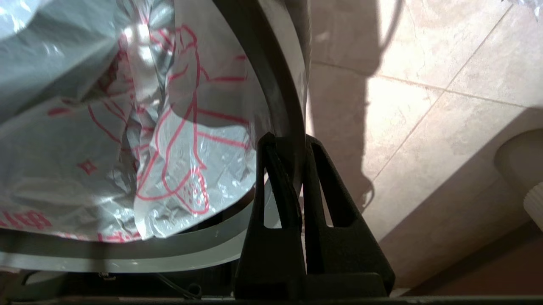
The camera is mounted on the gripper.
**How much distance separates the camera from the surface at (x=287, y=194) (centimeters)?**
10 cm

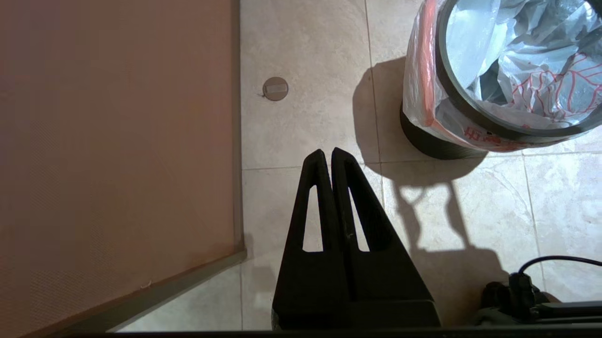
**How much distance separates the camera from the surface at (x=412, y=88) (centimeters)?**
43 cm

